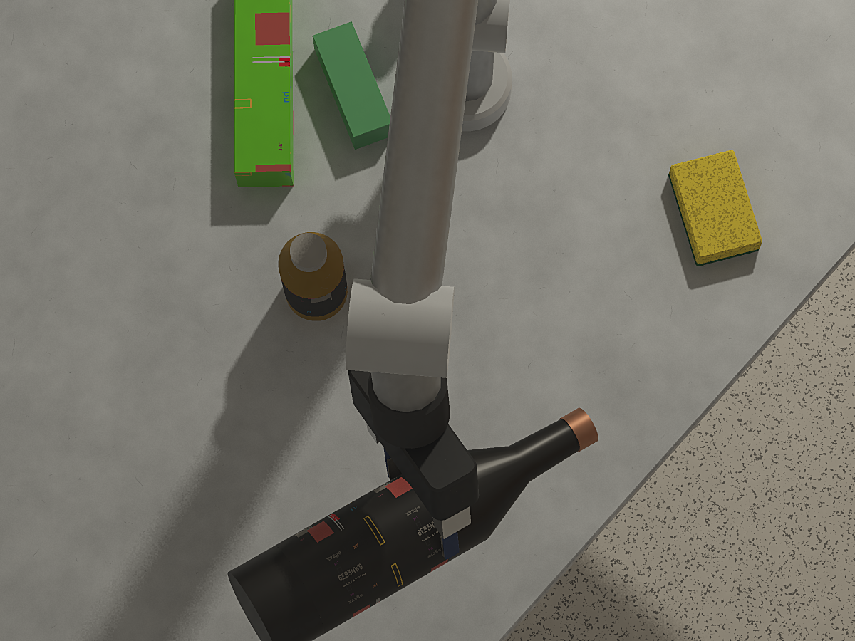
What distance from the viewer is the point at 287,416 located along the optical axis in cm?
195.9

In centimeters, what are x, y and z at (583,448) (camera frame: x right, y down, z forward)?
(12.1, 9.9, 176.9)

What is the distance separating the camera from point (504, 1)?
183.0 centimetres

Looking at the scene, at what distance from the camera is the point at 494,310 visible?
6.502ft

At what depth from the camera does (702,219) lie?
1976mm

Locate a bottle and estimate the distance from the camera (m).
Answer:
[313, 275], 1.883 m

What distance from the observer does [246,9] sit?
2.01 metres

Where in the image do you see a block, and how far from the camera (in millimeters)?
(353, 85), 2002 millimeters

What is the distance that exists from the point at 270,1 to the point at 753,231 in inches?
18.54

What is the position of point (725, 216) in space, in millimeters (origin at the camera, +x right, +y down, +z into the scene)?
(259, -91, 1977)

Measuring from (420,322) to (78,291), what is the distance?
591mm

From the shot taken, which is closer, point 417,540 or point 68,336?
point 417,540

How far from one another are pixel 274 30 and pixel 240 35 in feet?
0.10

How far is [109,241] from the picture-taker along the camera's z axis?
6.564 feet

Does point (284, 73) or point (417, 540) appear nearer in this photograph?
point (417, 540)

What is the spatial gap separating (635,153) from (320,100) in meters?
0.28

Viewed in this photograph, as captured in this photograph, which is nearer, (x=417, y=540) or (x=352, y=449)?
(x=417, y=540)

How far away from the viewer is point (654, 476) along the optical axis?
2.69 meters

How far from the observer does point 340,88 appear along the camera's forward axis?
6.564 ft
